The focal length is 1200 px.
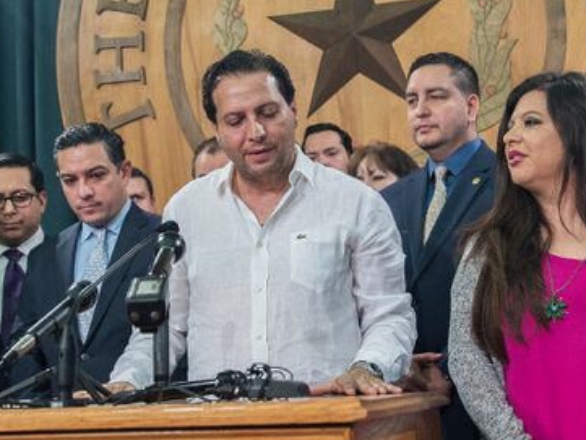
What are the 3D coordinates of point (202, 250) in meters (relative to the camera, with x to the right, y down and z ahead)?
(-0.18, 0.06, 2.34)

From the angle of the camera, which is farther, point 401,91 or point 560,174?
point 401,91

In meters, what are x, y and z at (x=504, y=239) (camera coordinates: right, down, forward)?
(0.38, 0.03, 2.15)

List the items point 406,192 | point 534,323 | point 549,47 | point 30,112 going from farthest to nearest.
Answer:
1. point 30,112
2. point 549,47
3. point 406,192
4. point 534,323

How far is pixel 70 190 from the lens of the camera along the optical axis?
3323mm

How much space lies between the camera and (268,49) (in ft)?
14.8

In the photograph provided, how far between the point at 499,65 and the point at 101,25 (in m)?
1.58

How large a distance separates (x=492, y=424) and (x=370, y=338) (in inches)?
10.3

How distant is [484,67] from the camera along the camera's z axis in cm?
419

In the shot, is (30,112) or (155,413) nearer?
(155,413)

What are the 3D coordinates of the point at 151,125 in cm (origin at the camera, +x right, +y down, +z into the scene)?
(-54, -36, 459)

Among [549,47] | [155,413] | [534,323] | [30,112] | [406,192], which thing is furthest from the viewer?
[30,112]

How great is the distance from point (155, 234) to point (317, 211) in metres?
0.72

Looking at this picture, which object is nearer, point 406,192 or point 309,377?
point 309,377

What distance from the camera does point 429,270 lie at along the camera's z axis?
2744mm

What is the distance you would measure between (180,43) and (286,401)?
3.39m

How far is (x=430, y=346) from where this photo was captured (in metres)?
2.69

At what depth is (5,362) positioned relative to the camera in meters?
1.51

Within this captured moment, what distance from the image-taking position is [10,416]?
1400 millimetres

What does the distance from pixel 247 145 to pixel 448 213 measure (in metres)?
0.67

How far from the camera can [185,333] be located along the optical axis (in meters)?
2.38

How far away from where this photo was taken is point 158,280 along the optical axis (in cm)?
151

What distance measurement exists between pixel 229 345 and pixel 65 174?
3.97 feet
